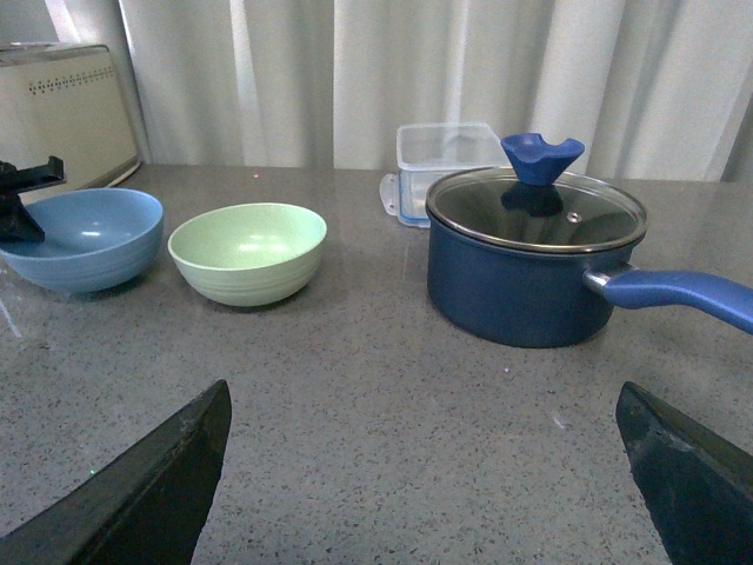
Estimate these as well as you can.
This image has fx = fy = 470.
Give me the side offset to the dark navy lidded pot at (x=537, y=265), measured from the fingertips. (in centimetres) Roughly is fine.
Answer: 10 centimetres right
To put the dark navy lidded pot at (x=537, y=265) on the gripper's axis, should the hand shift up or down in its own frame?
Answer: down
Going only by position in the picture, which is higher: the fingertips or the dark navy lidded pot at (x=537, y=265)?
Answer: the dark navy lidded pot at (x=537, y=265)
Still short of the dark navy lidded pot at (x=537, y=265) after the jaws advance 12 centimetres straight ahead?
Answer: yes
